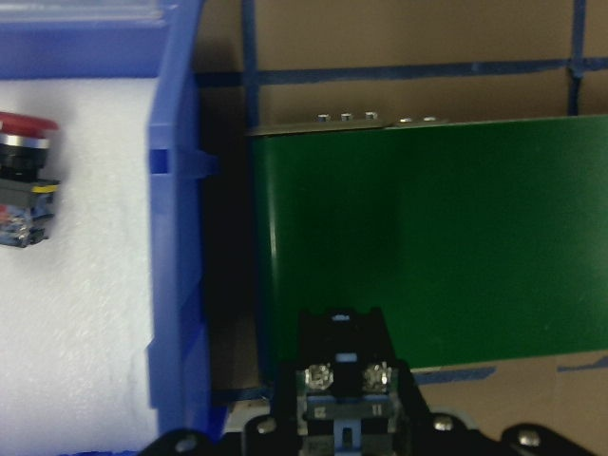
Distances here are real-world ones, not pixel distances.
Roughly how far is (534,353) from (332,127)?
191 millimetres

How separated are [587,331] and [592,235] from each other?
0.194 ft

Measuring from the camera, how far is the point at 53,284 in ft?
0.966

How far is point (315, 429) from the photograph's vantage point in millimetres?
128

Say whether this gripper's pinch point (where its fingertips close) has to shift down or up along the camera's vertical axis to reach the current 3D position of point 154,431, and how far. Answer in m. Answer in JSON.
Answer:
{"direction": "down", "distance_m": 0.087}

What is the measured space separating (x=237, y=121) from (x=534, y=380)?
1.014 ft

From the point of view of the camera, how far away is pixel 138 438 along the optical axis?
31.2 centimetres

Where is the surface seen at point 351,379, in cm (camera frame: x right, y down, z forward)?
(1.4, 4.6, 13.4)

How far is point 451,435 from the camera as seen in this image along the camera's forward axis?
108mm

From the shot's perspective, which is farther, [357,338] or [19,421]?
[19,421]

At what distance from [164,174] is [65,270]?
14.6 centimetres

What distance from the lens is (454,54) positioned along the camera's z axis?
0.320m

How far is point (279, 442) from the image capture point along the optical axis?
107 mm

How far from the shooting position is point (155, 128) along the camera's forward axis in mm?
195

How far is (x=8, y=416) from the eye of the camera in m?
0.304

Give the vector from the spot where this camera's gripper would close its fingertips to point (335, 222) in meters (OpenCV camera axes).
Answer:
(0.004, -0.061, 0.090)

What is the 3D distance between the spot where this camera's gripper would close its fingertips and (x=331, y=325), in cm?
2.2

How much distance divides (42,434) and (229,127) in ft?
0.826

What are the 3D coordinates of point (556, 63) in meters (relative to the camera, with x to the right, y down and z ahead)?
(0.185, -0.124, 0.326)

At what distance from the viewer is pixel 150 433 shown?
1.027ft

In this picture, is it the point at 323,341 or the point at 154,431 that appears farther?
the point at 154,431

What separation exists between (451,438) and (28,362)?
30.0cm

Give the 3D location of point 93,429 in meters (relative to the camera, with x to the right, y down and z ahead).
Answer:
(-0.150, 0.141, 0.309)

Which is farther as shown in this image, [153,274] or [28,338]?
[28,338]

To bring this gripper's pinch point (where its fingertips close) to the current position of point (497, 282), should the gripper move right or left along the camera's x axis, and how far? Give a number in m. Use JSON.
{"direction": "right", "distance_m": 0.101}

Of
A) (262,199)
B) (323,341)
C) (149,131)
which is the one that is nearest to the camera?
(323,341)

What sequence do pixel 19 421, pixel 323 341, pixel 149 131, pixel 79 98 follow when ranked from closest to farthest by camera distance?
pixel 323 341 < pixel 149 131 < pixel 79 98 < pixel 19 421
